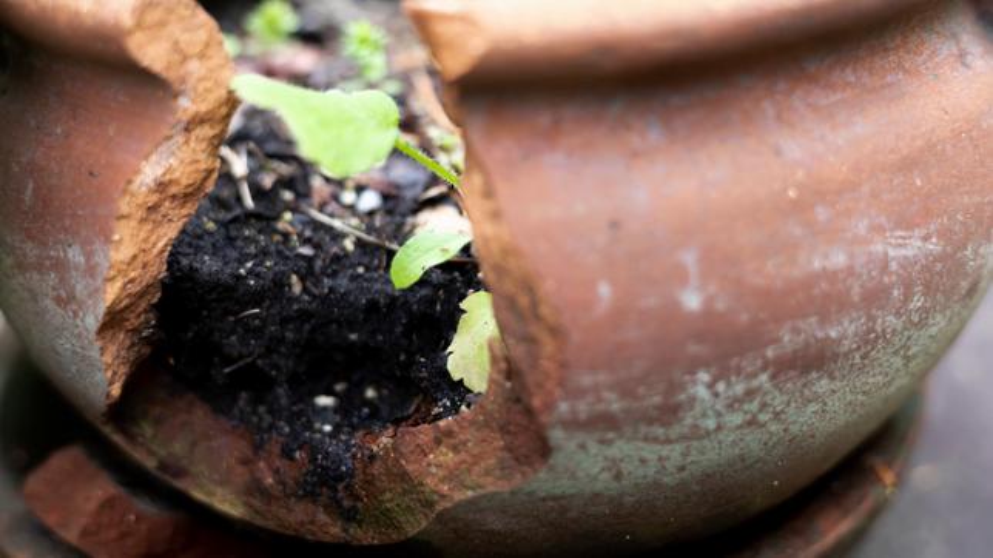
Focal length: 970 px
The maximum extent of the light green leaf seen at <329, 122> is roughly 3cm.
As far as I can tell, the plant stem seen at <426, 162> is 24cm from the camera.
